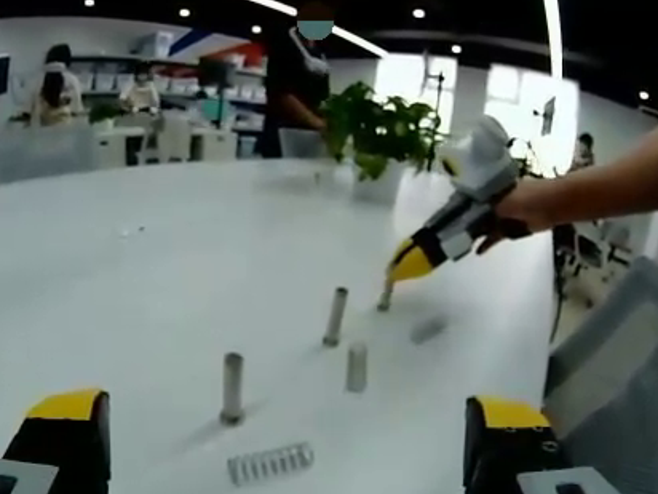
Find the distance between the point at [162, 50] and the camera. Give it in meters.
About 3.975 m.
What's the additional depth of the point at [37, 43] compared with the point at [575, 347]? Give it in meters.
Approximately 2.312 m.
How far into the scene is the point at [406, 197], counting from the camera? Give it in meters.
Depth: 1.072 m.
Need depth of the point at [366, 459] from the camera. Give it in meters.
It's 0.195 m away.
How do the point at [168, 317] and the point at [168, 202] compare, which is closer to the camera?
It looks like the point at [168, 317] is nearer.
